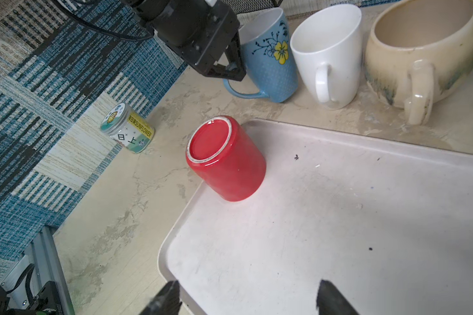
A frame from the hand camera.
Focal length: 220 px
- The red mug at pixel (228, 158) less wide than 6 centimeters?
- No.
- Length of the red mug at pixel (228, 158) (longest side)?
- 11.6 centimeters.
